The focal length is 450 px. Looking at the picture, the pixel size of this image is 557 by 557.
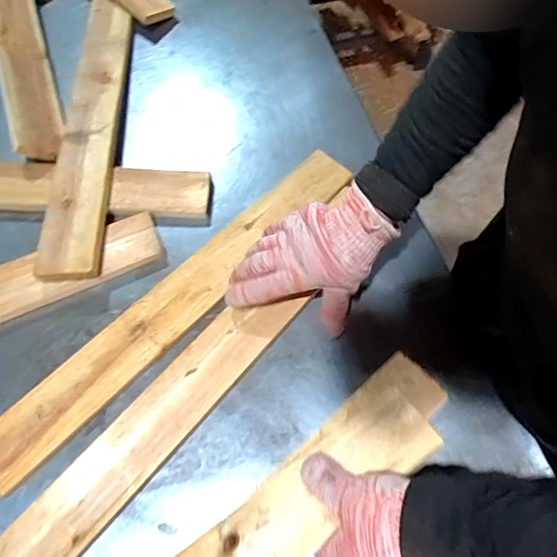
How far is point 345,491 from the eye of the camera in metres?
0.334

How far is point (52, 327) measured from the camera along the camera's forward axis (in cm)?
49.0

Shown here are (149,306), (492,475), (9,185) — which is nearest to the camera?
(492,475)

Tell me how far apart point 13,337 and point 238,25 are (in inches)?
20.99

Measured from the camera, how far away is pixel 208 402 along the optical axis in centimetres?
43.8

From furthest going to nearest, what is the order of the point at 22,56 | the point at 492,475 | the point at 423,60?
the point at 423,60
the point at 22,56
the point at 492,475

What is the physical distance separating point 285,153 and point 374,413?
349 millimetres

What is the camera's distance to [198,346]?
0.462m

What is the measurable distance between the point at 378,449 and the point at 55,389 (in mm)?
302

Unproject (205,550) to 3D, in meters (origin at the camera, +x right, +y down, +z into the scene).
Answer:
(-0.055, 0.208, 0.365)

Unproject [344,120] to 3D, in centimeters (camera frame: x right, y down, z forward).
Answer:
(8.9, -21.3, 59.8)

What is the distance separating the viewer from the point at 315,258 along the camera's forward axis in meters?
0.428

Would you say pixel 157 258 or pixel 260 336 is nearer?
pixel 260 336

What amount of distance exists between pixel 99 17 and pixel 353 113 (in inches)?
16.20

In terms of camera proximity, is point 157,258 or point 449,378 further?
point 157,258

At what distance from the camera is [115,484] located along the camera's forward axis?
41.0cm

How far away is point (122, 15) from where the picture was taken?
2.224 feet

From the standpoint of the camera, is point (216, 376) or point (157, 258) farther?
point (157, 258)

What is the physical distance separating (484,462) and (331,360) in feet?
0.557

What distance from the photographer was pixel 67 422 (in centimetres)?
43.4

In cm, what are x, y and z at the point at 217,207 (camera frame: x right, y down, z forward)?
(-7.2, -8.5, 54.4)

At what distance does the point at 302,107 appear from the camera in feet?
2.008

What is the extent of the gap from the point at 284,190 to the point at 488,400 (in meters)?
0.316
